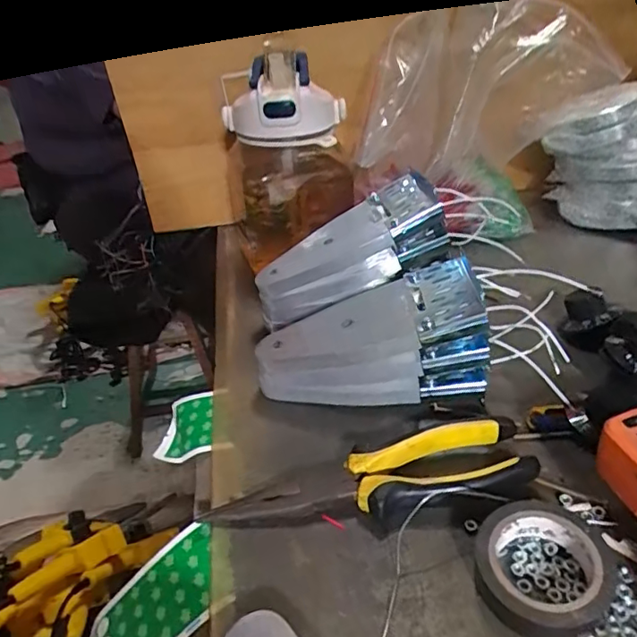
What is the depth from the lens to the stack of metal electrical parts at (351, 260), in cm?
47.1
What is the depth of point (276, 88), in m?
0.473
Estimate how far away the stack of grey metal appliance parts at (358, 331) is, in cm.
39.0
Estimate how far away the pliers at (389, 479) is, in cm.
32.2
